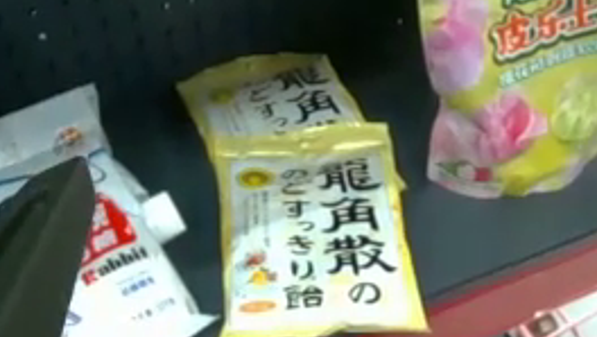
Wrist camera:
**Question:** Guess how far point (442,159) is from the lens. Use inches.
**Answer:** 21.4 in

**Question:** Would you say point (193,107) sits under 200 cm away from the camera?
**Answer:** yep

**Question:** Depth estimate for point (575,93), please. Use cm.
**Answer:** 51.2 cm

